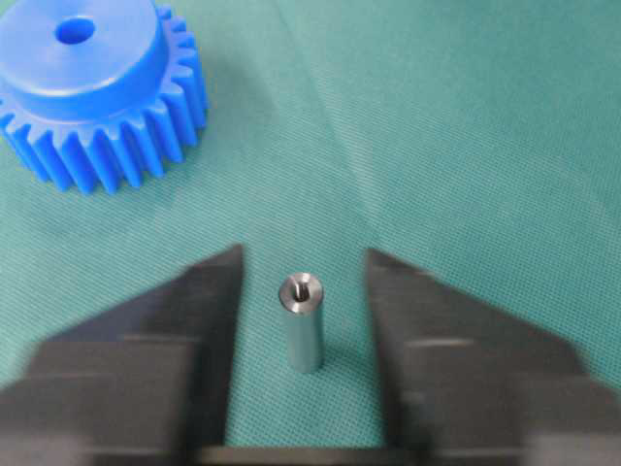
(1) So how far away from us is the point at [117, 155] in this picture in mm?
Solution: 223 mm.
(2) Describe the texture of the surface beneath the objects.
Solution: It has a fine, woven-looking texture.
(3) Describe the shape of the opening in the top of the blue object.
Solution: The opening is round.
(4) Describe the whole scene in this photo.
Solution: A blue plastic gear and a small silvery metal cylinder stand on a green surface. Two dark, blurry gripper fingers reach in from the bottom of the view, one on either side of the metal cylinder.
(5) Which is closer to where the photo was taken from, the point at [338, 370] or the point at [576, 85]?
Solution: The point at [338, 370].
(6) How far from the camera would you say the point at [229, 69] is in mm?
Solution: 269 mm.
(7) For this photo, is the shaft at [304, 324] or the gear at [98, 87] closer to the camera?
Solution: The shaft.
